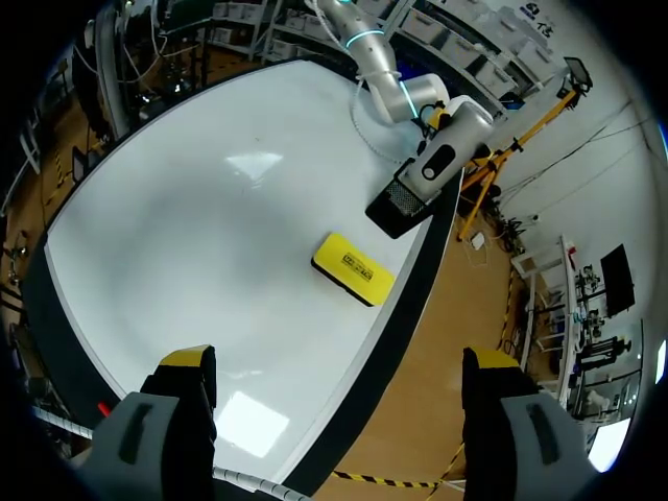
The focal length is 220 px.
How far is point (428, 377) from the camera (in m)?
1.136
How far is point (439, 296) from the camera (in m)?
1.369
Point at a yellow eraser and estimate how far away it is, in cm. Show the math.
Position in the image: (337, 260)
Opposite edges: (321, 246), (387, 296)
Span in the image = √((387 − 321)² + (296 − 246)²) = 83 px
Real span ≈ 10.9 cm
Depth = focal length × real span / span in the image = 220 × 10.9 / 83 = 28.9 cm
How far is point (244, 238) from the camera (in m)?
0.270
